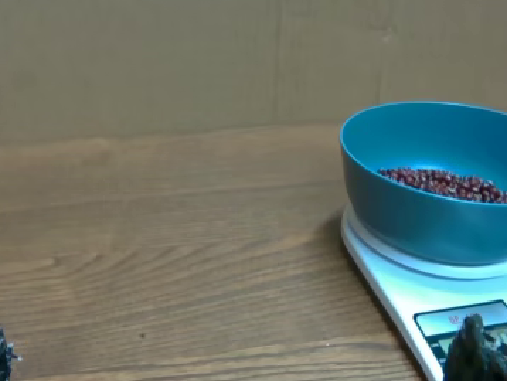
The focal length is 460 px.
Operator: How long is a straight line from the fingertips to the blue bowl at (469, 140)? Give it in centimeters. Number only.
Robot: 37.6
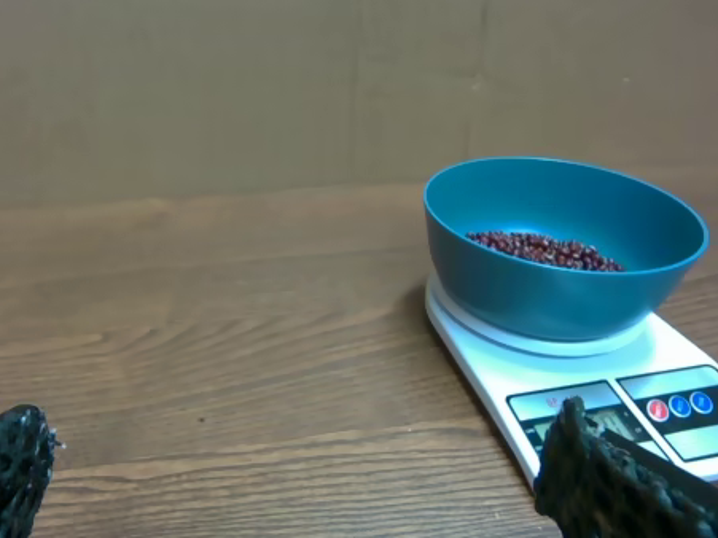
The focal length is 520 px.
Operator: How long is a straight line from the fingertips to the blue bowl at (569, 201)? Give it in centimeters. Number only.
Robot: 37.6
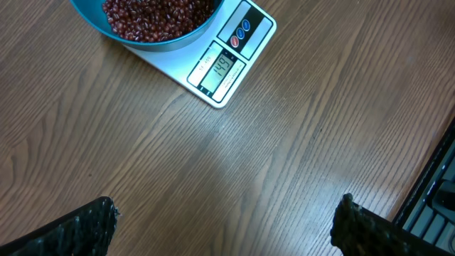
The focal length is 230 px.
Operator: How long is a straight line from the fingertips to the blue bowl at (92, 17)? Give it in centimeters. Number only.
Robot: 25.2
